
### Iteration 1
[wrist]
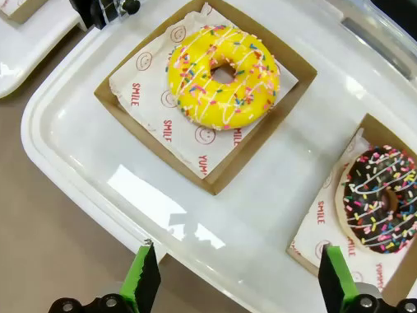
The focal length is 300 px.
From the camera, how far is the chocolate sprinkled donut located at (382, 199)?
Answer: I'd say 8.5 inches.
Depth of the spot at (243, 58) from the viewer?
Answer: It's about 9.4 inches away.

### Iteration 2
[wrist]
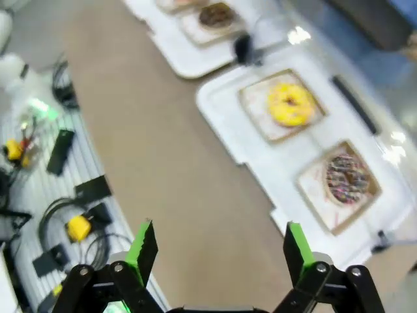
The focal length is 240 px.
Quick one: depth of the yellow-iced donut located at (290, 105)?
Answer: It's 17.1 inches away.
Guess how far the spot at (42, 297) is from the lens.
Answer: 19.7 inches or so.
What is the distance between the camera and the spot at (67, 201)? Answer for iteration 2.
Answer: Depth: 22.1 inches.
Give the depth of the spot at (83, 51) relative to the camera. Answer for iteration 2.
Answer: Around 22.2 inches.

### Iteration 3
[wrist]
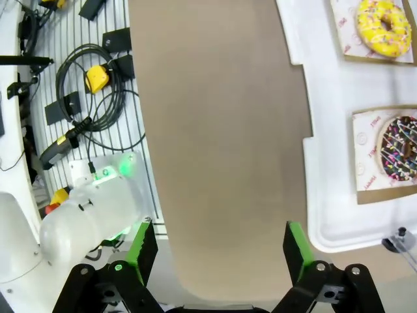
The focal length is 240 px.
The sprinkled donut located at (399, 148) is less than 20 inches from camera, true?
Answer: yes
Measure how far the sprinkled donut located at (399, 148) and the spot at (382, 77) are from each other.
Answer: Best guess: 4.2 inches.
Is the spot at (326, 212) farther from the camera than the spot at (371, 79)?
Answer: yes
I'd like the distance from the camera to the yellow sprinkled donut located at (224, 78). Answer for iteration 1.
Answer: About 9.8 inches.
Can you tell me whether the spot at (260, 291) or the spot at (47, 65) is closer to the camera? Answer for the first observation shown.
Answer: The spot at (260, 291) is nearer the lens.

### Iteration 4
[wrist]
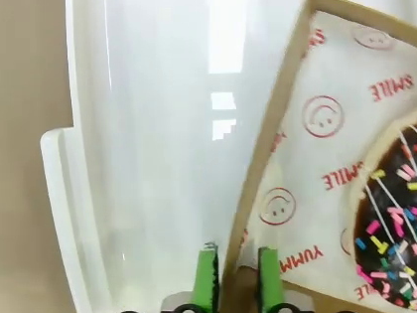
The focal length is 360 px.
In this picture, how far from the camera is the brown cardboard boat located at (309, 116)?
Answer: Estimated at 5.8 inches.
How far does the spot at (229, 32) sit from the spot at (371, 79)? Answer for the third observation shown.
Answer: Around 8.6 inches.
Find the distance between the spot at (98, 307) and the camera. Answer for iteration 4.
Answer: Depth: 6.3 inches.
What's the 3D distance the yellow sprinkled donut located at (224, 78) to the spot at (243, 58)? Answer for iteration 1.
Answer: Best guess: 1.0 inches.
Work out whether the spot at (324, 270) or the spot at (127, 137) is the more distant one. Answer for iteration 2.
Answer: Farther: the spot at (127, 137)
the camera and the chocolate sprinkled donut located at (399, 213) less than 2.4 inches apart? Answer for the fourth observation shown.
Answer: no
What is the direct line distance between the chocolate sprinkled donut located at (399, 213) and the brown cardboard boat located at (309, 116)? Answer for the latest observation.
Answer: Straight line: 2.2 inches.
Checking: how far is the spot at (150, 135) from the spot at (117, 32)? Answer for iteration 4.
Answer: ~1.9 inches
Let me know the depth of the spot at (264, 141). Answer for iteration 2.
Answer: Approximately 17.6 inches.
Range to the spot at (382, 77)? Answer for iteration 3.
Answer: Its depth is about 10.3 inches.
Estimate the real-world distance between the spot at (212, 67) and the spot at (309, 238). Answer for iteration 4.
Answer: Approximately 3.3 inches.
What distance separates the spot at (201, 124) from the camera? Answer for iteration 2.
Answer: I'd estimate 18.6 inches.
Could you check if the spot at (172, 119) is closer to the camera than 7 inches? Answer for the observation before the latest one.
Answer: no
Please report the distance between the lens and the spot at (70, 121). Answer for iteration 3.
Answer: Estimated at 21.6 inches.
